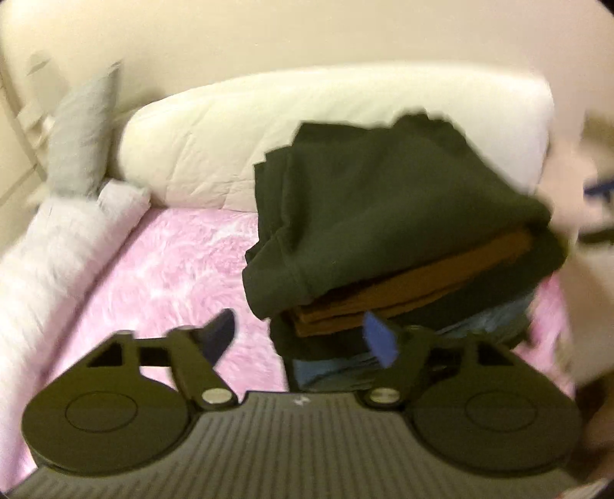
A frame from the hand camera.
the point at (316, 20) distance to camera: 43.7 centimeters
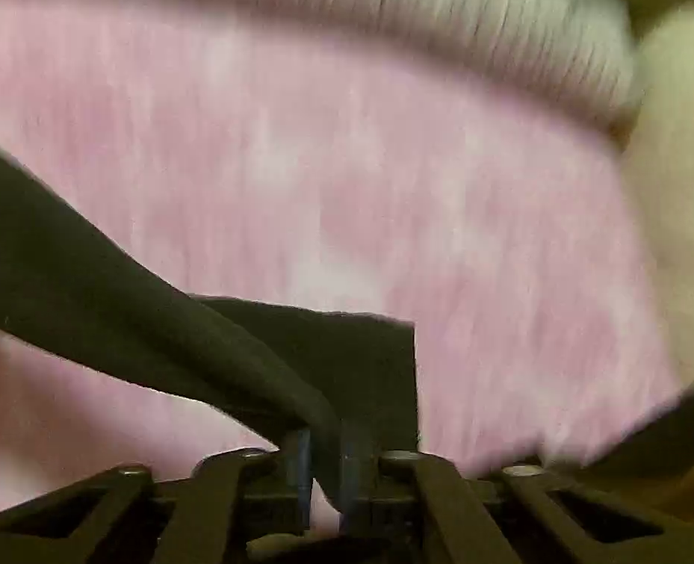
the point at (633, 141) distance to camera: 67.5 centimeters
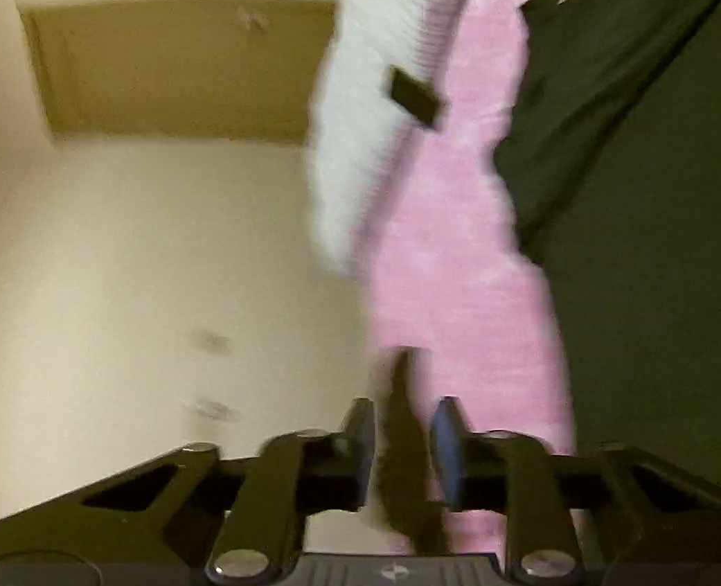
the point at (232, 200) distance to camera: 253.2 centimeters
